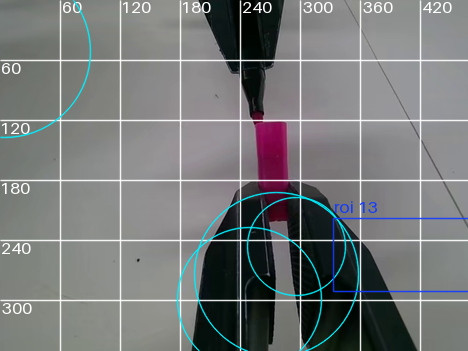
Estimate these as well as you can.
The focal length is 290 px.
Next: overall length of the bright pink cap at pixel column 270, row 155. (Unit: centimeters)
3.2 cm

